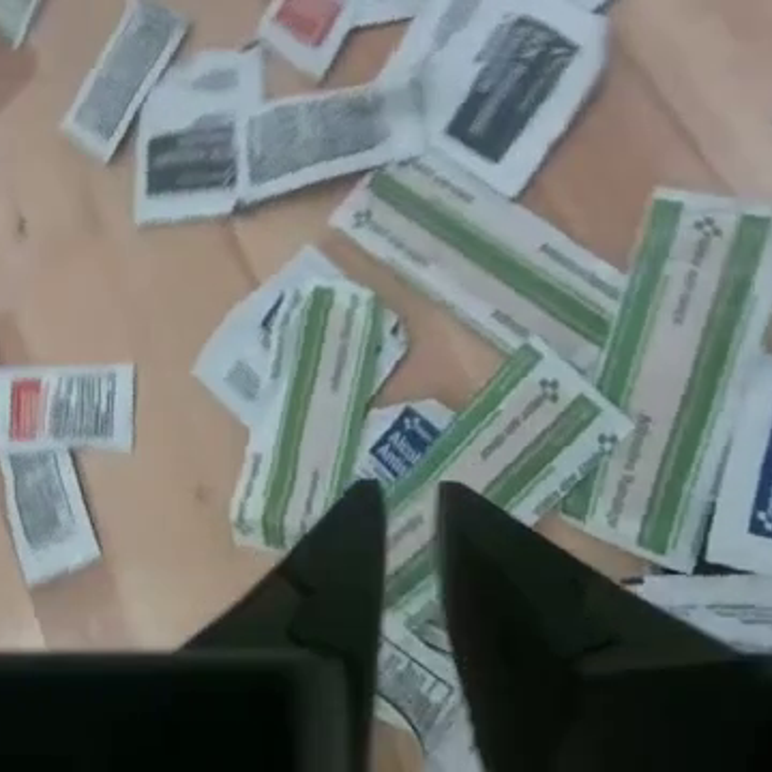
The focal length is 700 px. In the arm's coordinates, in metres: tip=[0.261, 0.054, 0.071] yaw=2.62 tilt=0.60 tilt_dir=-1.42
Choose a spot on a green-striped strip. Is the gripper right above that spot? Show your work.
Green-striped strip: at (565, 303)
Where the gripper would land: (512, 491)
Error right in the picture ≈ 0.015 m
Error up in the picture ≈ 0.049 m
Picture right, in the arm's axes = (cos(yaw), sin(yaw)) = (cos(2.62), sin(2.62)) = (-0.867, 0.498)
Picture up, in the arm's axes = (-sin(yaw), cos(yaw)) = (-0.498, -0.867)
Move = error right · picture right + error up · picture up = 0.015 · (-0.867, 0.498) + 0.049 · (-0.498, -0.867) = (-0.037, -0.035) m
New position = tip + move = (0.261, 0.054) + (-0.037, -0.035) = (0.224, 0.019) m
Length of the move = √((-0.037)² + (-0.035)²) = 0.051 m
Lined up (within 0.02 m)? 0.051 ≥ 0.02, so no
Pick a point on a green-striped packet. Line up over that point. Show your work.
Green-striped packet: at (708, 277)
Where the gripper would land: (512, 491)
Error right in the picture ≈ 0.048 m
Error up in the picture ≈ 0.052 m
Picture right, in the arm's axes = (cos(yaw), sin(yaw)) = (cos(2.62), sin(2.62)) = (-0.867, 0.498)
Picture up, in the arm's axes = (-sin(yaw), cos(yaw)) = (-0.498, -0.867)
Move = error right · picture right + error up · picture up = 0.048 · (-0.867, 0.498) + 0.052 · (-0.498, -0.867) = (-0.068, -0.021) m
New position = tip + move = (0.261, 0.054) + (-0.068, -0.021) = (0.193, 0.033) m
Length of the move = √((-0.068)² + (-0.021)²) = 0.071 m
Lined up already (within 0.02 m)? 0.071 ≥ 0.02, so no
